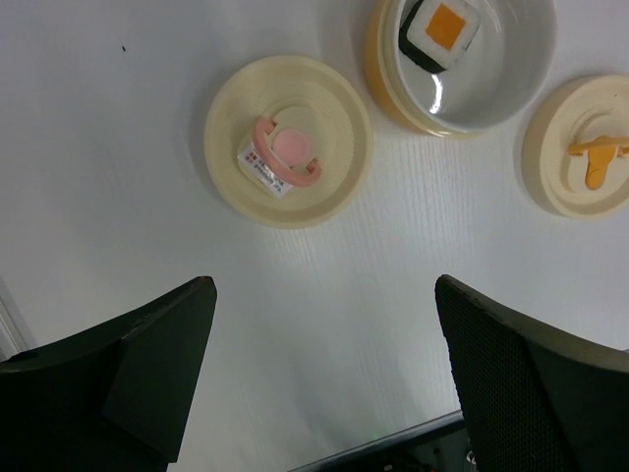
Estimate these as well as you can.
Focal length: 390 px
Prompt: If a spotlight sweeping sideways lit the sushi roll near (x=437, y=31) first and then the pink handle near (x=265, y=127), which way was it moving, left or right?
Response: left

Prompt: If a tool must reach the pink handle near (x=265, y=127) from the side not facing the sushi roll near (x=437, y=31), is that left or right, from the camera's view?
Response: left

